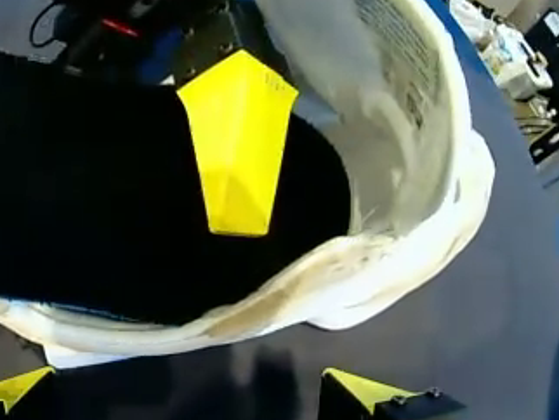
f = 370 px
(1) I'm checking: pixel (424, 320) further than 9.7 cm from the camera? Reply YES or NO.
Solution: YES
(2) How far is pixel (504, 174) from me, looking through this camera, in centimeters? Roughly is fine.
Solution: 31 cm
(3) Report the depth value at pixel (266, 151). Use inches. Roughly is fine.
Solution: 3 in
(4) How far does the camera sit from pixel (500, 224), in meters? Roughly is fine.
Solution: 0.28 m
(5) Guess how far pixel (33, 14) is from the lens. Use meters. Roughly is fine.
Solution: 0.23 m
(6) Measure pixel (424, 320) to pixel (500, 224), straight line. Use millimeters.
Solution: 129 mm
